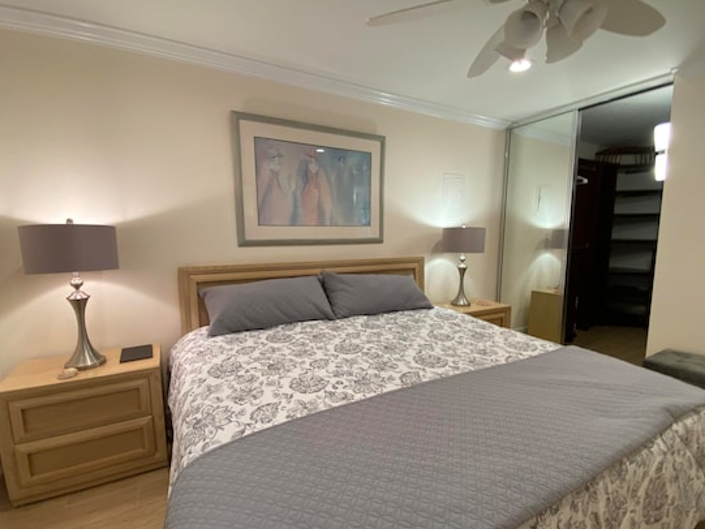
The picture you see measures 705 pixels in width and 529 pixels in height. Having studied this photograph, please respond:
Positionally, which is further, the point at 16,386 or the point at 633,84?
the point at 633,84

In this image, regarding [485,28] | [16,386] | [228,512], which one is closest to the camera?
[228,512]

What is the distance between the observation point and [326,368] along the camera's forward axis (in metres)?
1.57

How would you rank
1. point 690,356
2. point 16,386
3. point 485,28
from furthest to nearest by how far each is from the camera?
point 690,356, point 485,28, point 16,386

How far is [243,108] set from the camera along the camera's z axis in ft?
8.15

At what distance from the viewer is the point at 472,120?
3.49 meters

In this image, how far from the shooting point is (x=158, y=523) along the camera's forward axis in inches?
62.7

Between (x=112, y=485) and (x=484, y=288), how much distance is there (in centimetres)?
344

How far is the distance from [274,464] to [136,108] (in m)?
2.22

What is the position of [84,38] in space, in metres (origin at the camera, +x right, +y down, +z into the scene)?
(-1.48, -1.25, 2.05)

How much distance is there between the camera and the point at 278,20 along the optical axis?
1969 millimetres

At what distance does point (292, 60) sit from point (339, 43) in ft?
1.28

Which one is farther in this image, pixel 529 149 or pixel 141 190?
pixel 529 149

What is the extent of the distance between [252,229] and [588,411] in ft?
7.21

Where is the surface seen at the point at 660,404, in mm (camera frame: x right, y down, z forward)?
(1110, 507, 1218)

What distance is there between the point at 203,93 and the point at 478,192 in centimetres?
262

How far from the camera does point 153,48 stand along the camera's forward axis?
220 cm

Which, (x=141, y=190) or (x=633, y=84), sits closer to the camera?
(x=141, y=190)

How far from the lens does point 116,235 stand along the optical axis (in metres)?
2.05

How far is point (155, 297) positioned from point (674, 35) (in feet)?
11.4

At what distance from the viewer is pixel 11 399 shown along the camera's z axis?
63.6 inches

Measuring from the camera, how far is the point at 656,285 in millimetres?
2633

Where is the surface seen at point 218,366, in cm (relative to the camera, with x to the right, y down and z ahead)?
(-61, 47, 161)
